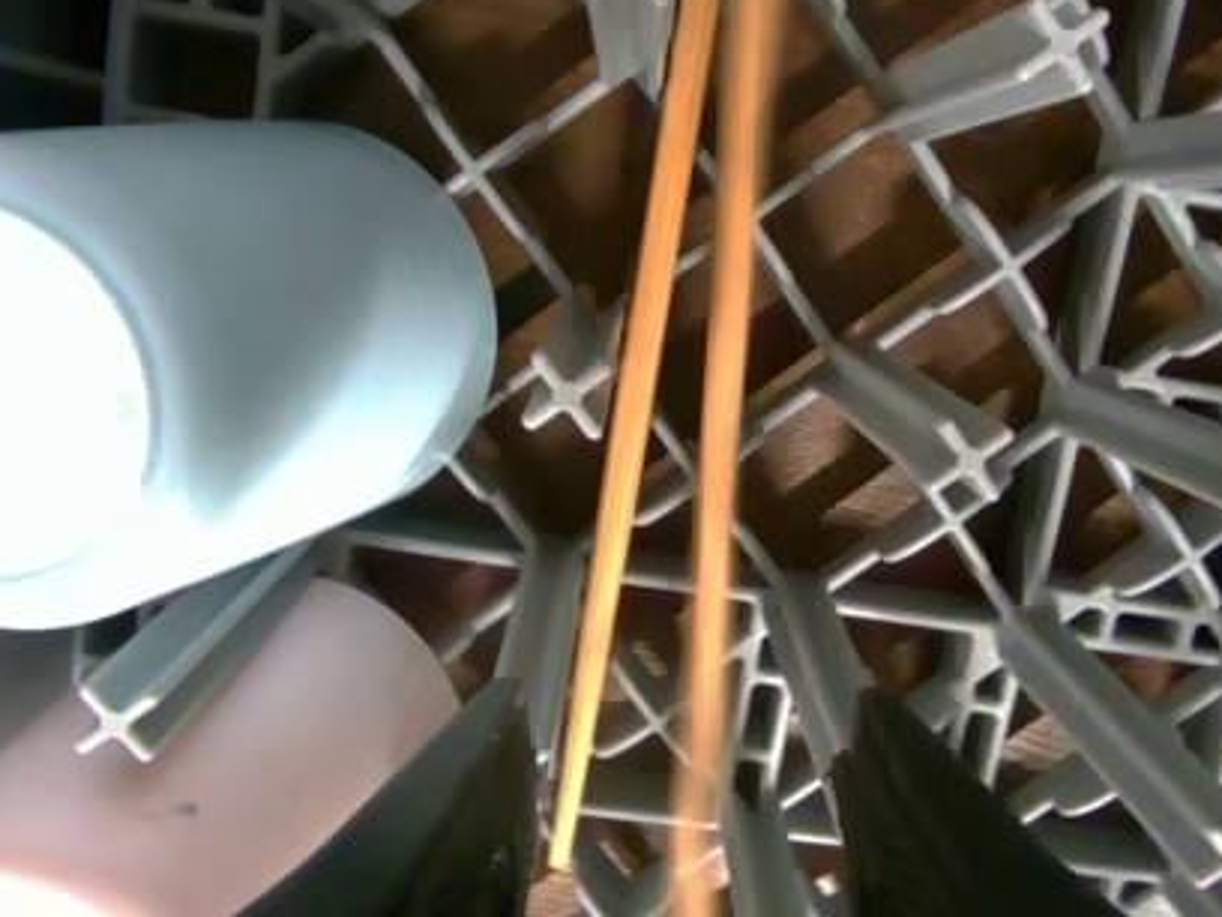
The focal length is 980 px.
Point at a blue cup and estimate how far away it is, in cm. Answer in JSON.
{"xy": [97, 361], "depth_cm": 10.5}
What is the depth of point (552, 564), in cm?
19.8
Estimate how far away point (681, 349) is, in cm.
20.7
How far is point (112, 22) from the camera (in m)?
0.182
